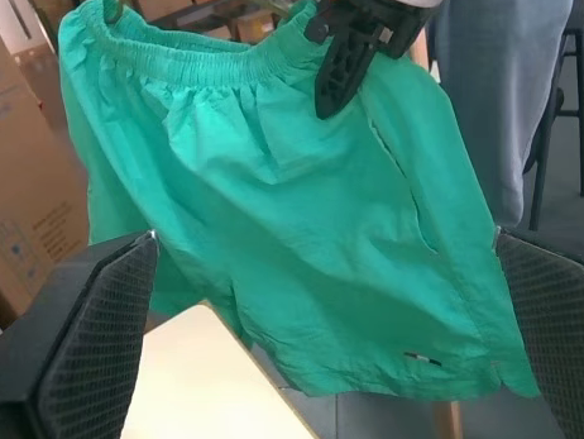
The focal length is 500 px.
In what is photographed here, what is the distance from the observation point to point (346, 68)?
329mm

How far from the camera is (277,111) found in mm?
379

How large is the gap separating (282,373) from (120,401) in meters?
0.435

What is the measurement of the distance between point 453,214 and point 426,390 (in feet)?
0.567

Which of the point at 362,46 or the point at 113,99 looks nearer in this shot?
the point at 362,46

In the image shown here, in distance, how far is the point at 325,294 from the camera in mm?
442

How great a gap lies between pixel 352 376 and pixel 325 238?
0.492ft

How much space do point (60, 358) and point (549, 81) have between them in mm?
1135

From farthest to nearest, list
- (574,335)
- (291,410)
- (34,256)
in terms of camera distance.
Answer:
1. (34,256)
2. (291,410)
3. (574,335)

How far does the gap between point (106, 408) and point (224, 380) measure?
0.895 feet

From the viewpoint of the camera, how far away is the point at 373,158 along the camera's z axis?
1.218 feet

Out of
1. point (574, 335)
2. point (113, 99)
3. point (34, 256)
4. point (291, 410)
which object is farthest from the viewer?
point (34, 256)

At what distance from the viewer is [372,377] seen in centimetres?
46.5

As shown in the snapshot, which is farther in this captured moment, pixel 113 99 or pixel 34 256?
pixel 34 256

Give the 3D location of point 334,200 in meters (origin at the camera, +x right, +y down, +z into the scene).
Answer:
(0.033, -0.015, 0.398)

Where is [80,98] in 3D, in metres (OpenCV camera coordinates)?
(-0.177, -0.102, 0.414)

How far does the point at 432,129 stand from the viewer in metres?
0.341

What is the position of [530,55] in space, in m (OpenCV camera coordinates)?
(0.454, -0.314, 0.942)

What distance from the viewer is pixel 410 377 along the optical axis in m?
0.442

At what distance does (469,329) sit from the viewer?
39.0 cm

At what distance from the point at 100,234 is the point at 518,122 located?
2.890 feet

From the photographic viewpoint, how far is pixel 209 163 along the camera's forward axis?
0.389m

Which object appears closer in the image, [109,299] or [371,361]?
[109,299]
